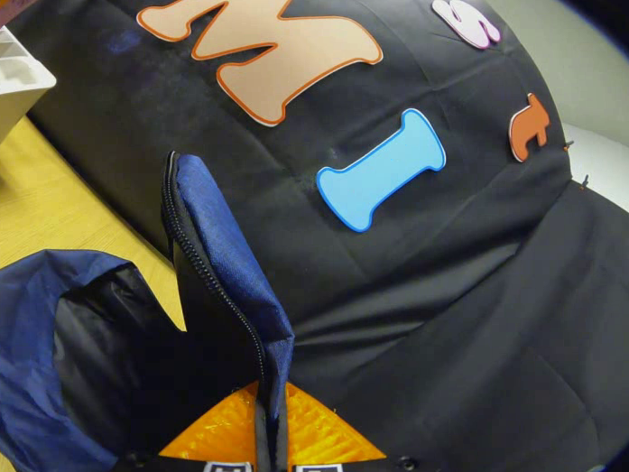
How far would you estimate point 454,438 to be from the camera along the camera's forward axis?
551 mm

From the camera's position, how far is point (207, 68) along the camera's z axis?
0.402 m

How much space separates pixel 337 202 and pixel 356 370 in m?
0.578

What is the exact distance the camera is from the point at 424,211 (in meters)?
0.623

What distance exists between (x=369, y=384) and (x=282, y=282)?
469 millimetres

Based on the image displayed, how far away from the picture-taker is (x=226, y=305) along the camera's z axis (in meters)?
0.111

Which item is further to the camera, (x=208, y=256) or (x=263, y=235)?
(x=263, y=235)

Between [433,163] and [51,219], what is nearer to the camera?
[51,219]

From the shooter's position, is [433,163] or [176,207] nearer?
[176,207]

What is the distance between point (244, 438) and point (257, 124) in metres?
0.509

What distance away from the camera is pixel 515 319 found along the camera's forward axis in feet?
2.249

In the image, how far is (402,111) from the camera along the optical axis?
50.8 cm

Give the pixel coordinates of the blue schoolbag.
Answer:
(59, 361)

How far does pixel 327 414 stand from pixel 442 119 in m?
0.634

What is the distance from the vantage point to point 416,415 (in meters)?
0.640

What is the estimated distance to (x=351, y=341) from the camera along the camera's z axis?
2.463 feet

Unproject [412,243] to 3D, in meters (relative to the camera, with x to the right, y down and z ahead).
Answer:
(0.230, 0.016, 0.646)

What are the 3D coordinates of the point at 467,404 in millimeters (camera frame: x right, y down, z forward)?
(464, 521, 605)
